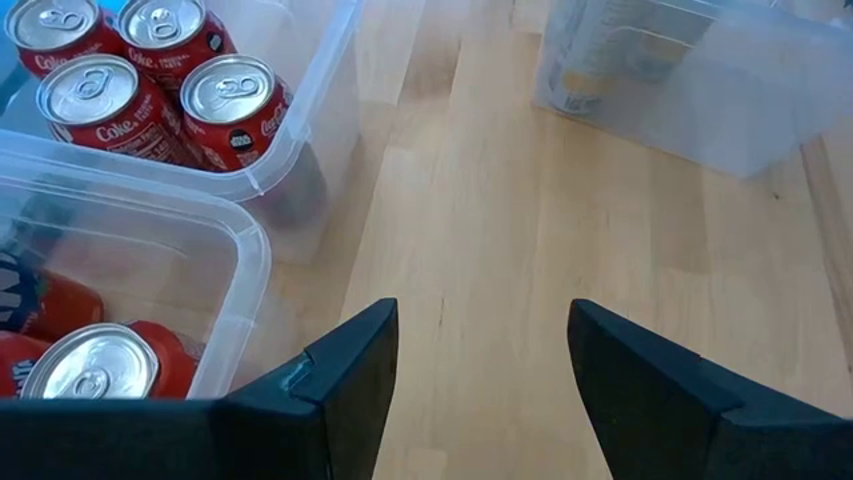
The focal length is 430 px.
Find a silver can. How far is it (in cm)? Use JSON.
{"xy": [99, 364], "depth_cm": 18.7}
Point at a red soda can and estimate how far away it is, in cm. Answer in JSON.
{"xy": [60, 31], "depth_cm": 26.4}
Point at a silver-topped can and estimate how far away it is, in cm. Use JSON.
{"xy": [173, 32], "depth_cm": 26.8}
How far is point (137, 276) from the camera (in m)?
0.329
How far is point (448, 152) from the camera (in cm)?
38.4
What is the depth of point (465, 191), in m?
0.368
